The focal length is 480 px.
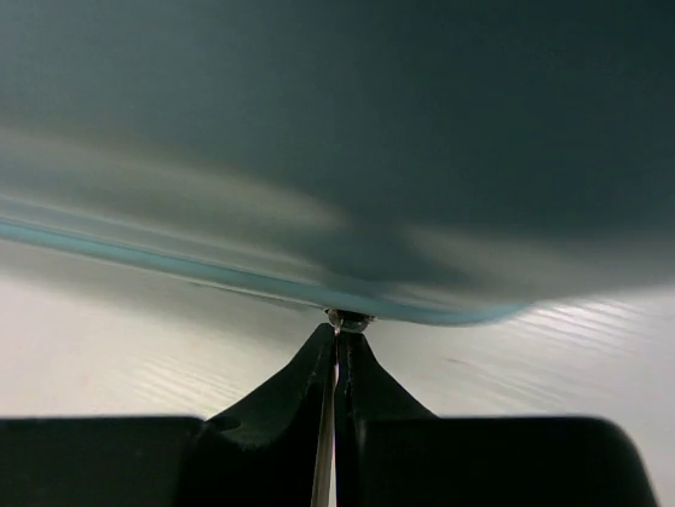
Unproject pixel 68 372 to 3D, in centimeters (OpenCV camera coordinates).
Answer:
(-16.1, 7.1, 28.8)

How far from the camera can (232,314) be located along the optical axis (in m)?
0.271

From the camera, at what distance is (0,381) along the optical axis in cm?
29.7

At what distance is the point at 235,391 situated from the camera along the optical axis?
0.264 meters

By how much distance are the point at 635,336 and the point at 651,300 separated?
1.9 centimetres

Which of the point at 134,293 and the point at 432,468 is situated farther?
the point at 134,293

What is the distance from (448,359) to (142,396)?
175mm

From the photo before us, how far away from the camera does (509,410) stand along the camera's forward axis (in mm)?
233

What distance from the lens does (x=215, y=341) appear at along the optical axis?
0.271 meters

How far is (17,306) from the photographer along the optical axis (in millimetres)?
302

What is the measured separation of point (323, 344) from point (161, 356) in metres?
0.186

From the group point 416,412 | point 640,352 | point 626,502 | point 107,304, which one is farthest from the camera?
point 107,304

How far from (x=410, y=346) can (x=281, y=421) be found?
0.601 ft

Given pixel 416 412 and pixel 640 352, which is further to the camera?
pixel 640 352

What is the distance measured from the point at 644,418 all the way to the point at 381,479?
0.247 metres

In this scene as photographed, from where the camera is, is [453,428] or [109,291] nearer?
[453,428]

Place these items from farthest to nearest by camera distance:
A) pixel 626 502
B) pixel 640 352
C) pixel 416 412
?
1. pixel 640 352
2. pixel 416 412
3. pixel 626 502

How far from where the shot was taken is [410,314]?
252 mm

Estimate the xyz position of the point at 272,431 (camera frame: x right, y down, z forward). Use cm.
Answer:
(-0.9, 2.5, 6.7)

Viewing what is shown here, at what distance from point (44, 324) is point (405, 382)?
0.222 meters

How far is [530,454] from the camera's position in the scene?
0.099 feet

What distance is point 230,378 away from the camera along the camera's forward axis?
0.874 ft

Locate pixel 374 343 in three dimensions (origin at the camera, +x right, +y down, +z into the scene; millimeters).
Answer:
(20, 48, 252)
